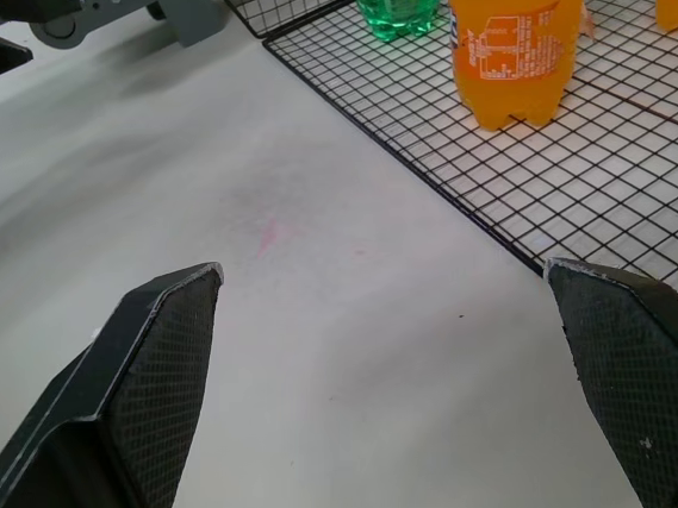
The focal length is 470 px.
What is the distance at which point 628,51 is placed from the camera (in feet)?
0.907

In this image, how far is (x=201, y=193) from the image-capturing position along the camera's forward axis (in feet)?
0.920

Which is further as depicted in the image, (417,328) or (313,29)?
(313,29)

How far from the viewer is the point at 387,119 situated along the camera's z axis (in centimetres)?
28.7

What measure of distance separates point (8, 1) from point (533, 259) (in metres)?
0.315

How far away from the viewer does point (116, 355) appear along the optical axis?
0.213 feet

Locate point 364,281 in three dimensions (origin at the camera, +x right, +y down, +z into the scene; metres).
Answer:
(0.011, 0.012, 0.210)

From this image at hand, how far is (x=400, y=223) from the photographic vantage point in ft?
0.748

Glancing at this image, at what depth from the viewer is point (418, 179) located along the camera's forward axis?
0.810ft

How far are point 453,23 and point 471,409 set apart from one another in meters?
0.185

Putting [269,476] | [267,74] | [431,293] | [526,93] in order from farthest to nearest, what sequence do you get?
1. [267,74]
2. [526,93]
3. [431,293]
4. [269,476]

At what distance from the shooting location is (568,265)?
0.095 metres

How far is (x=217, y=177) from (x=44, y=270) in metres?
0.110

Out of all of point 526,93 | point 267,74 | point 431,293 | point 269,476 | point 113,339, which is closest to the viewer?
point 113,339

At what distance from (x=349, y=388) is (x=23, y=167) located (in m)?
0.317

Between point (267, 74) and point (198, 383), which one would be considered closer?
point (198, 383)

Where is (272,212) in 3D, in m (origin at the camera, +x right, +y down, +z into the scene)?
(-0.036, -0.023, 0.255)

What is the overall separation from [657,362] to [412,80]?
27.8 centimetres

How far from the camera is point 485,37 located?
22.6 cm

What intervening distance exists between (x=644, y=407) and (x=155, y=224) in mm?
255

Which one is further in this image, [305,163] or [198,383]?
[305,163]

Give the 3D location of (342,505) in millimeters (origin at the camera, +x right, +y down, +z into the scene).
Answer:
(1, 80, 150)

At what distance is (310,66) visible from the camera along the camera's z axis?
0.351 metres
